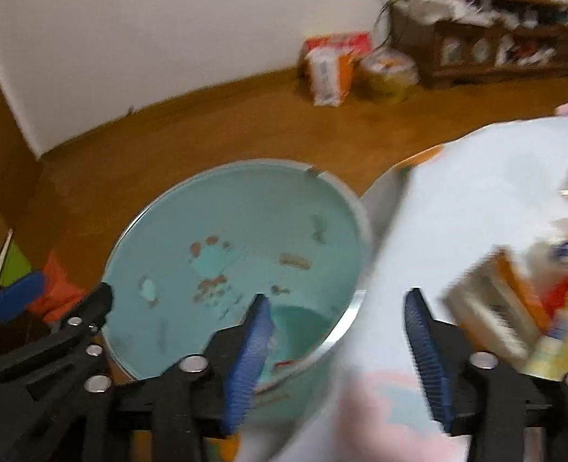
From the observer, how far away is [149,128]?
1.777 meters

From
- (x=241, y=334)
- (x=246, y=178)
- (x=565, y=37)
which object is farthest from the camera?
(x=565, y=37)

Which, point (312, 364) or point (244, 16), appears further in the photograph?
point (244, 16)

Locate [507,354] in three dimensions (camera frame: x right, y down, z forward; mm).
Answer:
(104, 62, 127)

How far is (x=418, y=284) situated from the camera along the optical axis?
0.619 ft

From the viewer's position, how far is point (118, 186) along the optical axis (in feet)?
4.788

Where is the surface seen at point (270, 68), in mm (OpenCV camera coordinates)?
(-101, -941, 1808)

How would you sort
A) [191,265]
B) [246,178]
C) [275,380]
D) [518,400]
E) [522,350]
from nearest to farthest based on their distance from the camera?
1. [518,400]
2. [522,350]
3. [275,380]
4. [246,178]
5. [191,265]

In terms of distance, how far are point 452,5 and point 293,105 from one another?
0.950 metres

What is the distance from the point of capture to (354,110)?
4.923 feet

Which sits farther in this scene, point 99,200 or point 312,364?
point 99,200

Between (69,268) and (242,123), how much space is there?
3.445ft

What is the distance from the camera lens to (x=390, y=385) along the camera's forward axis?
15.3 cm

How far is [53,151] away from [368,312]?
2401 mm

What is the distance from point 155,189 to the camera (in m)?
1.389

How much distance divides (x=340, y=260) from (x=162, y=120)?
180.8 cm

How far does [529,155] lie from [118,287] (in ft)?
1.266

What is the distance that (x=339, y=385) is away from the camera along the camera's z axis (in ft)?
0.528

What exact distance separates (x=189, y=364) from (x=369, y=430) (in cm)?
10.8

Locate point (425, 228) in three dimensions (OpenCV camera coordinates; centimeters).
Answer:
(9.7, -0.1, 21.6)

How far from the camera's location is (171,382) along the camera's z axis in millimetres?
73

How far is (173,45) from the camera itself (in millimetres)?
1593

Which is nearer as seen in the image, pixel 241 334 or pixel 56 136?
pixel 241 334
